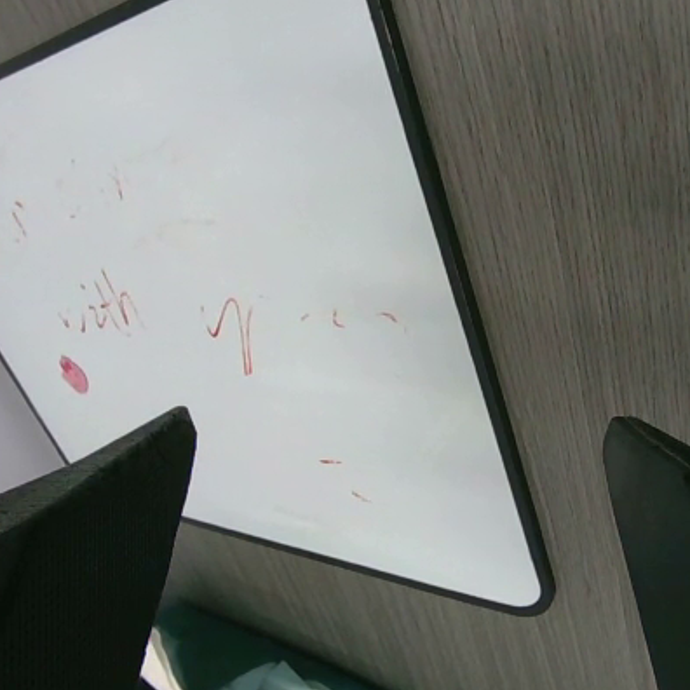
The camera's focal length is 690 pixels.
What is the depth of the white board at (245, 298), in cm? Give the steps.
Physical span ≈ 29.5 cm
Opposite edges: (104, 17), (382, 571)
Apparent span = √((382 − 104)² + (571 − 17)²) = 620 px
Depth = focal length × physical span / apparent span = 690 × 29.5 / 620 = 32.8 cm
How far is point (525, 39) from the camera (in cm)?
19.0
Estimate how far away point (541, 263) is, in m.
0.226
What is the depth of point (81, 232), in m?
0.357
